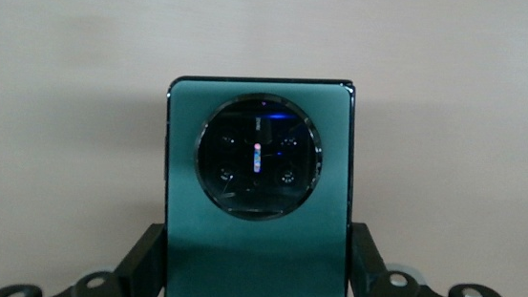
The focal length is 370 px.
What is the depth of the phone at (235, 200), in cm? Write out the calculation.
Real size ≈ 6.7 cm
Edges: (166, 199), (350, 203)
Size in the image = √((350 − 166)² + (203 − 199)²) = 184 px
Depth = focal length × real size ÷ size in the image = 370 × 6.7 ÷ 184 = 13.5 cm
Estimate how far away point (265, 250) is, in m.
0.133
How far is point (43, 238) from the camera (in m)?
0.218
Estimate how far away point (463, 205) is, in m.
0.250
